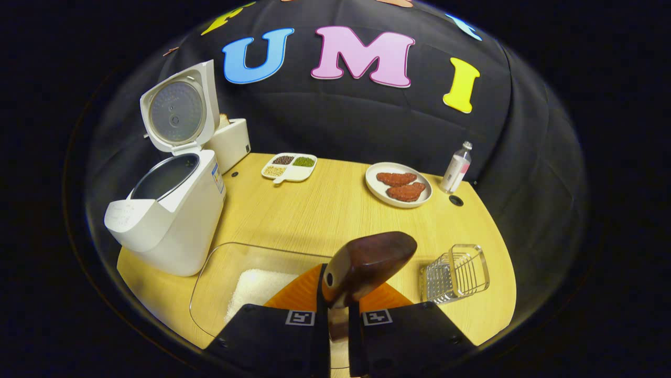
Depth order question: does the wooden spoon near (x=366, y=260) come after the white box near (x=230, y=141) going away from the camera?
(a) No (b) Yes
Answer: (a)
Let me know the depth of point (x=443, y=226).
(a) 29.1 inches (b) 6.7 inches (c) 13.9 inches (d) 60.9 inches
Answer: (c)
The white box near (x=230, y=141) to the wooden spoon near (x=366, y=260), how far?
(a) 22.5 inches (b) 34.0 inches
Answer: (a)
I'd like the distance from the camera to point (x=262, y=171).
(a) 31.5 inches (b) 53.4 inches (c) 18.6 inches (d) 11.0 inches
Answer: (c)
